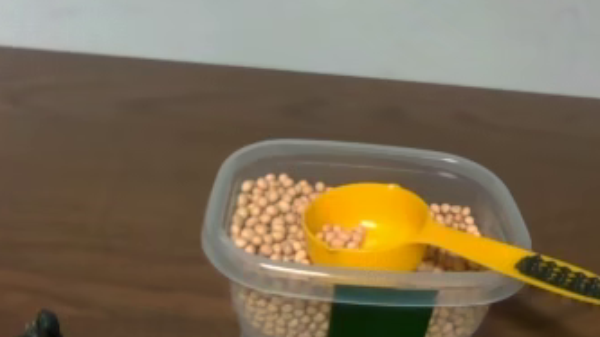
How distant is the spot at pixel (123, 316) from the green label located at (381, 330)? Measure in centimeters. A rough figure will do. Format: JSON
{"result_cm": 14}

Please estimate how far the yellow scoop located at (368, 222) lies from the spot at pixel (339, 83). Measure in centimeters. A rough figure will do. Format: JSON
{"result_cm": 31}

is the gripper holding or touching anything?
It doesn't appear to be holding or touching anything in view.

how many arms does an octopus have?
An octopus has eight arms.

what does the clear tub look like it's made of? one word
Plastic

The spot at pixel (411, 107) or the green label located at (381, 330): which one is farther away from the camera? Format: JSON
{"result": "spot at pixel (411, 107)"}

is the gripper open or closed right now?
Can't tell, since only a small dark tip at the bottom left might be part of the gripper.

